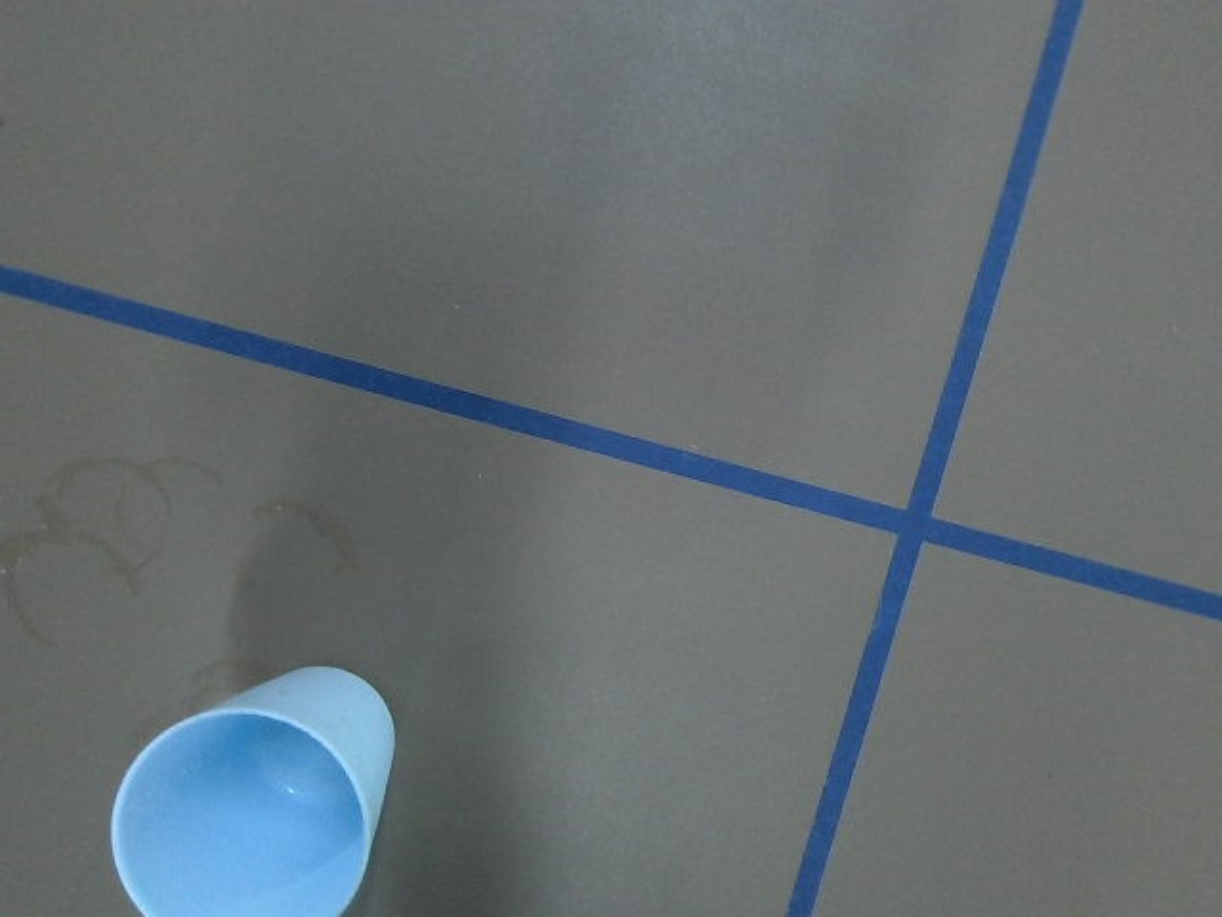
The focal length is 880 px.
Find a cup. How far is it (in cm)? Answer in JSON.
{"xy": [249, 810], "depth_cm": 33.6}
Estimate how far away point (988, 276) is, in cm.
34.4
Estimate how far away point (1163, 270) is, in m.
0.346
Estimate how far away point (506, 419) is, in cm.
34.1
